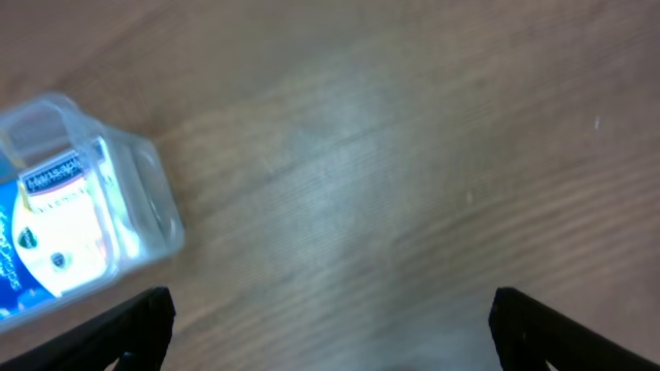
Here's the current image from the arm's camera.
> How far is the surface at <236, 276> from me, looking through this camera? [inches]
11.7
> Distance of the surface at <196, 124> from the lens? [inches]
12.1
> In the actual world, the surface at <549, 165> is how far from the surface at <236, 276>? [inches]
11.0
